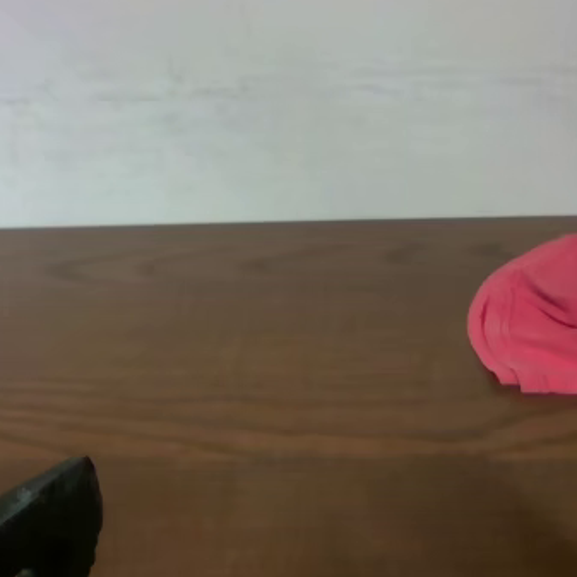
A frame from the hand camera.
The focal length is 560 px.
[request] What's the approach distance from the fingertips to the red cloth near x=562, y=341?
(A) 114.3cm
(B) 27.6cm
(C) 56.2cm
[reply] (B) 27.6cm
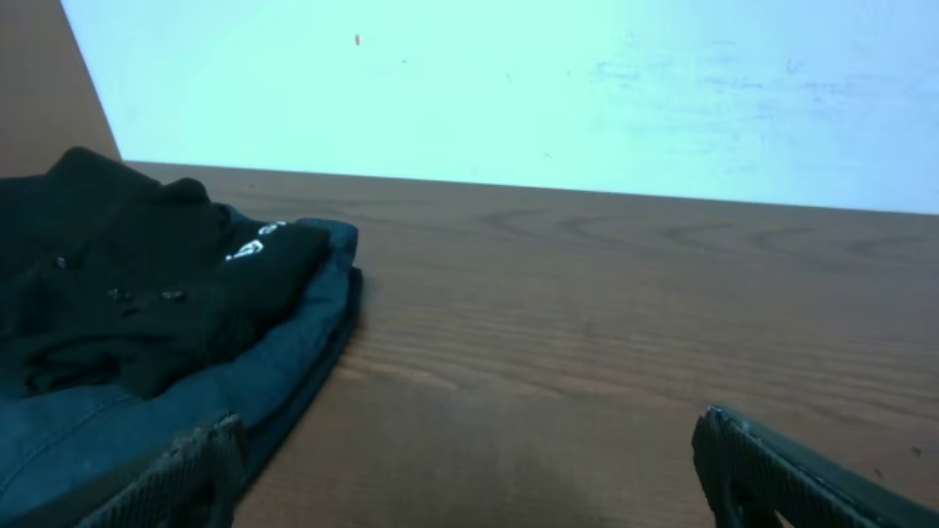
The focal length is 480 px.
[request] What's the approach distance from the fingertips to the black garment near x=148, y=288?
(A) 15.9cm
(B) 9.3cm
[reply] (A) 15.9cm
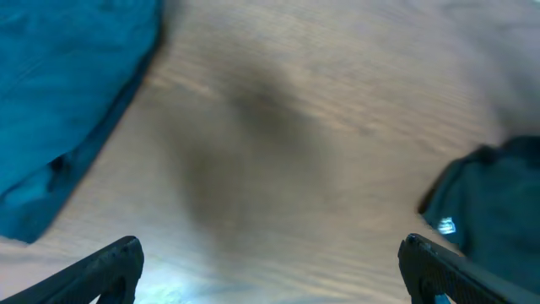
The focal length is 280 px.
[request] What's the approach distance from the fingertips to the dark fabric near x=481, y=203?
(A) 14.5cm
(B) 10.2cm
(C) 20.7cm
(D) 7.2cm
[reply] (C) 20.7cm
